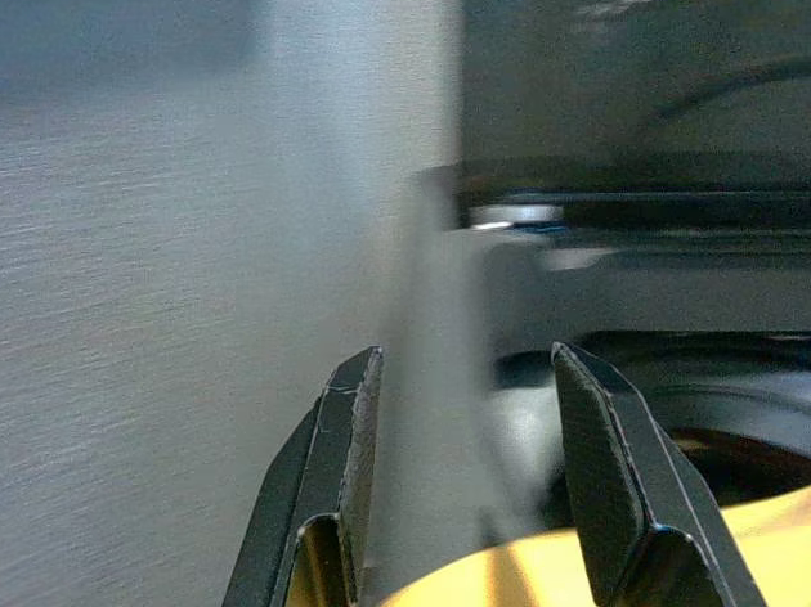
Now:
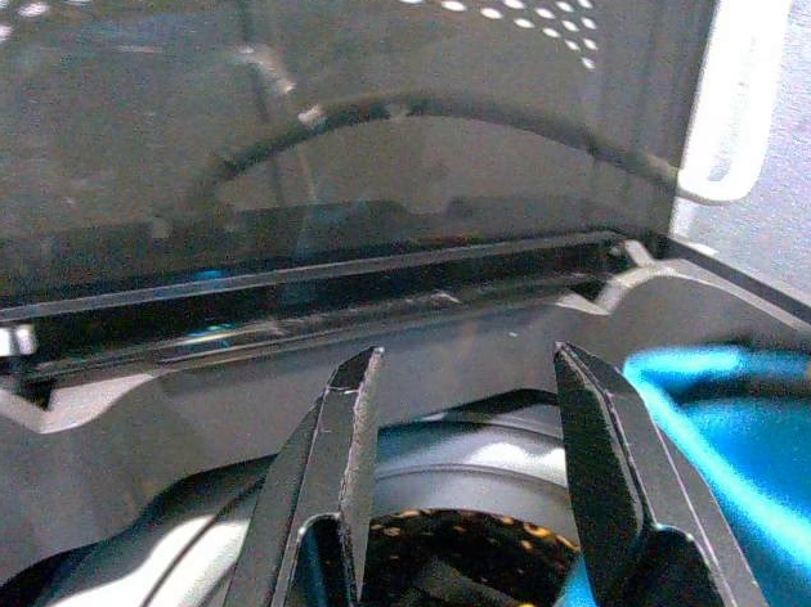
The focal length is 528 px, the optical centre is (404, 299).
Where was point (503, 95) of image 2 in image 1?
out of view
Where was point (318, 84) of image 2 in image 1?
out of view
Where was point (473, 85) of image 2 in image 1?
out of view
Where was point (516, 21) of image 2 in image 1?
out of view
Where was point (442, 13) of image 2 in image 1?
out of view
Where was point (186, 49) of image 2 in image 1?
out of view
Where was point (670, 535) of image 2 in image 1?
on the gripper
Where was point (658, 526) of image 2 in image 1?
on the gripper
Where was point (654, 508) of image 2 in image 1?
on the gripper
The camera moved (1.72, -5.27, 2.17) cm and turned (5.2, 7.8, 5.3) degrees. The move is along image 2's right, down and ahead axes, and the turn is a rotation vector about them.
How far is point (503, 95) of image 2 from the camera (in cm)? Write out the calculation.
Match in image 1: out of view, so can't triangulate
Depth ≈ 26.5 cm
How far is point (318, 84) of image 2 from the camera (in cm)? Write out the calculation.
Match in image 1: out of view, so can't triangulate
Depth ≈ 22.6 cm
